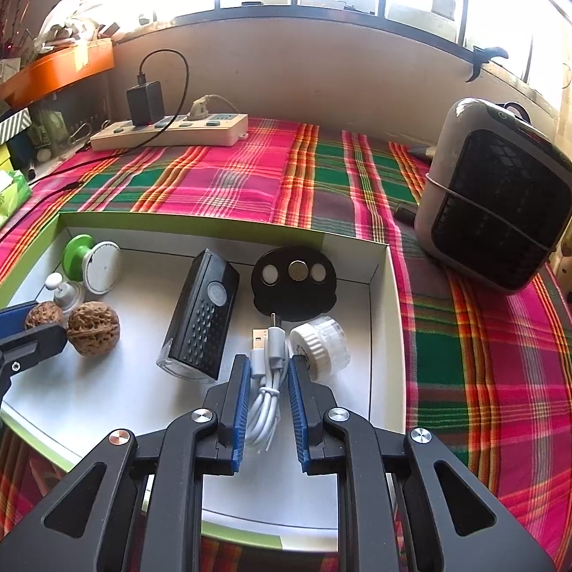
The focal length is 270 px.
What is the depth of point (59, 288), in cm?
13.0
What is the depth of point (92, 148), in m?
0.350
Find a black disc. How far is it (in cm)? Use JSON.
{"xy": [294, 281], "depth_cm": 13.9}
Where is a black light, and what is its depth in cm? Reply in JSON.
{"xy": [204, 320], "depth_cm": 12.2}
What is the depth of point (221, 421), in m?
0.076
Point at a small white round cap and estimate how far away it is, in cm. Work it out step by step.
Position in the image: (320, 342)
Endpoints: (306, 356), (344, 331)
Size in pixels = √((344 - 306)² + (356 - 331)²) = 45 px
True size ≈ 2.0 cm
Depth = focal length × true size / size in pixels = 270 × 2.0 / 45 = 12.0 cm
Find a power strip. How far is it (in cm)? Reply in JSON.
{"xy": [171, 130], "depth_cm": 29.4}
